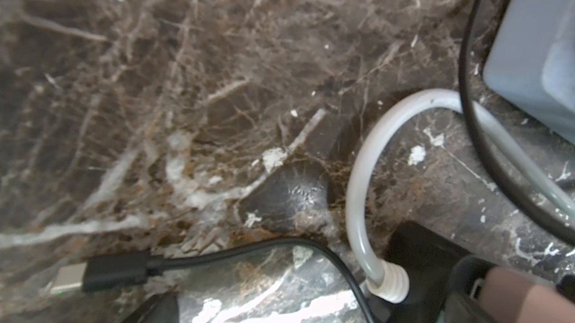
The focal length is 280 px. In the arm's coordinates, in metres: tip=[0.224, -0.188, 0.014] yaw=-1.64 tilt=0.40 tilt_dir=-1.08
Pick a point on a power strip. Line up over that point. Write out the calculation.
Power strip: at (538, 72)
Spot straight below the gripper: (290, 271)
Gap right in the picture: about 0.088 m
Gap up in the picture: about 0.071 m
Picture right, in the arm's axes = (cos(yaw), sin(yaw)) = (cos(-1.64), sin(-1.64)) = (-0.069, -0.998)
Picture up, in the arm's axes = (-sin(yaw), cos(yaw)) = (0.998, -0.069)
Move = gap right * picture right + gap up * picture up = 0.088 * (-0.069, -0.998) + 0.071 * (0.998, -0.069) = (0.065, -0.093) m
Goal = tip + move = (0.224, -0.188) + (0.065, -0.093) = (0.289, -0.281) m
Distance to move = sqrt(0.065^2 + (-0.093)^2) = 0.113 m
Lined up already (within 0.02 m)? 0.113 >= 0.02, so no
